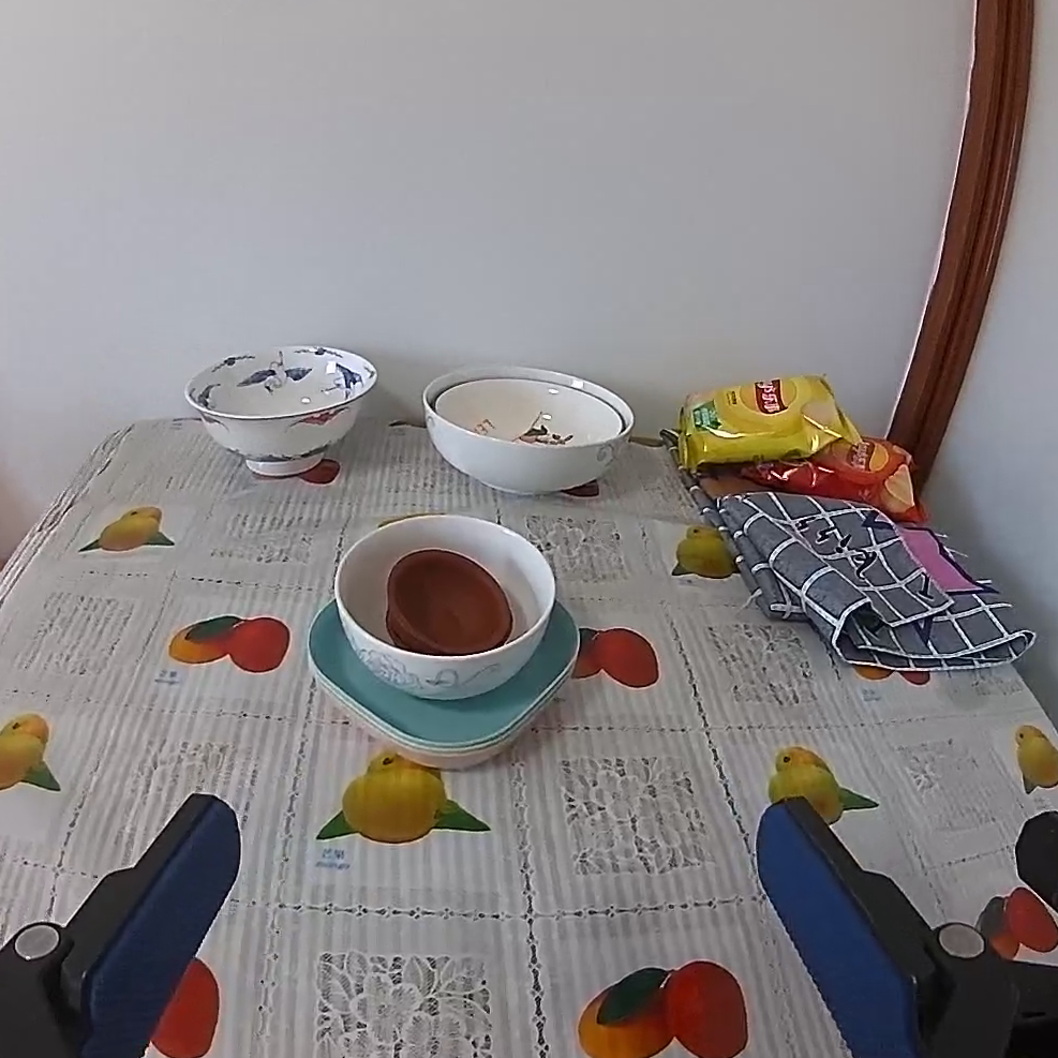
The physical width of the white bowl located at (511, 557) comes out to 119mm.
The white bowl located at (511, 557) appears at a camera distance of 397mm.
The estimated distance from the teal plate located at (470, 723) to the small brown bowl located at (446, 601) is 72mm.
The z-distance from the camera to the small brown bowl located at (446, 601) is 370mm.
